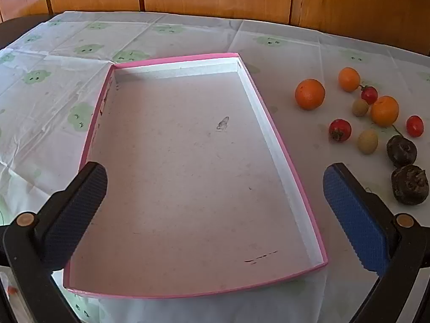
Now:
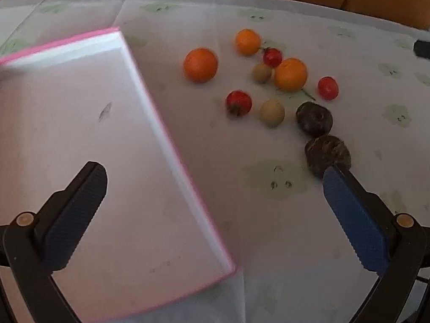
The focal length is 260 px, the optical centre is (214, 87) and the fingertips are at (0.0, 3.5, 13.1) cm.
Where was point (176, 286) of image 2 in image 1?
[267, 277]
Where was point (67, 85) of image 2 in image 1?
[186, 96]
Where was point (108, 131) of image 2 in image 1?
[224, 140]
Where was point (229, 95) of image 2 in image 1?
[333, 123]
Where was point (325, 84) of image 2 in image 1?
[413, 122]
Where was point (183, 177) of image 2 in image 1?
[293, 183]
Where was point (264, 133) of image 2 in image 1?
[359, 159]
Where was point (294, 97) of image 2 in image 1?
[386, 131]
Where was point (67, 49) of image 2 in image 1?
[187, 65]
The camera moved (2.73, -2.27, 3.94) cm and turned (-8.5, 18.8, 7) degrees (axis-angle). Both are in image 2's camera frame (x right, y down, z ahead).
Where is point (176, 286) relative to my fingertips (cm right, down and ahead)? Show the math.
In image 1: (267, 277)
Lens distortion: too large to triangulate
Depth by eye ≈ 14.3 cm
Right of the camera ≈ -2.7 cm
Down from the camera ≈ 14.1 cm
From the fingertips = (right, down, depth) - fingertips = (-2.7, 14.1, 14.3) - (0.0, 3.5, 13.1) = (-2.7, 10.6, 1.2) cm
Would the fingertips close on that exact spot? no
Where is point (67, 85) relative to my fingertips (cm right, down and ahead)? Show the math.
In image 1: (186, 96)
Lens distortion: too large to triangulate
Depth by eye ≈ 26.6 cm
Right of the camera ≈ -17.0 cm
Down from the camera ≈ -0.2 cm
From the fingertips = (right, down, depth) - fingertips = (-17.0, -0.2, 26.6) - (0.0, 3.5, 13.1) = (-17.0, -3.7, 13.5) cm
Would the fingertips close on that exact spot? no
